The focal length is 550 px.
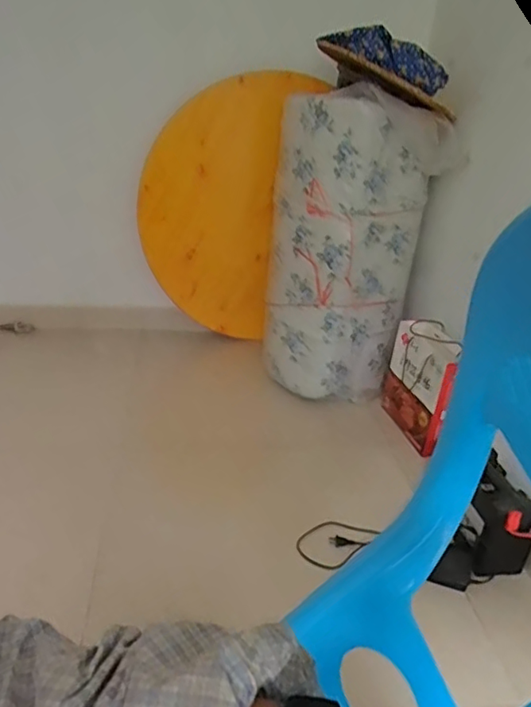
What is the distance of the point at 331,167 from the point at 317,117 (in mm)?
138

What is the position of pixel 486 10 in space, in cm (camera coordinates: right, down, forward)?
(72.9, -113.3, 182.7)

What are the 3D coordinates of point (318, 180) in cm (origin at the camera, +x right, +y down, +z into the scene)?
(15.2, -49.7, 158.9)

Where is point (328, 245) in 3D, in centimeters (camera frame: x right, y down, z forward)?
(18.8, -32.0, 164.2)

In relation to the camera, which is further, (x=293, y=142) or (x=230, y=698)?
(x=293, y=142)

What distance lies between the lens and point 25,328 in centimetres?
205.1

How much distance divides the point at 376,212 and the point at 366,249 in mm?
108

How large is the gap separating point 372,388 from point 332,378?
0.563 feet

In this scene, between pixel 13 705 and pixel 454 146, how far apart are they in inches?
67.91

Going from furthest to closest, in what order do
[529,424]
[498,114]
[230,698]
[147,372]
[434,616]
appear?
[147,372] → [498,114] → [434,616] → [529,424] → [230,698]

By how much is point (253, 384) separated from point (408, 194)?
791 millimetres

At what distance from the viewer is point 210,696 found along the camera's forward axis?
182 millimetres

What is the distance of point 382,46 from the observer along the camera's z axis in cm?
151.3

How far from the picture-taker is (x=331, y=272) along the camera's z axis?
164.5cm

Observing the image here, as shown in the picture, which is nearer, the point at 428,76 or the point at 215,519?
the point at 428,76

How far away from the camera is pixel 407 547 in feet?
2.039

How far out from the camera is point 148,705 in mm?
182

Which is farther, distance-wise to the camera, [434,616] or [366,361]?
[366,361]

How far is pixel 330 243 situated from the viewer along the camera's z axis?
1.641 m

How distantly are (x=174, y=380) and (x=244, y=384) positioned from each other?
0.842 feet

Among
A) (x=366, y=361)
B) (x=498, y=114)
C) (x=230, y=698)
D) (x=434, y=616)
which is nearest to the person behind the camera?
(x=230, y=698)

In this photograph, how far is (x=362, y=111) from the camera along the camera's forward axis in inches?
56.73

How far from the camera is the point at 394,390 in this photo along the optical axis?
5.619 ft
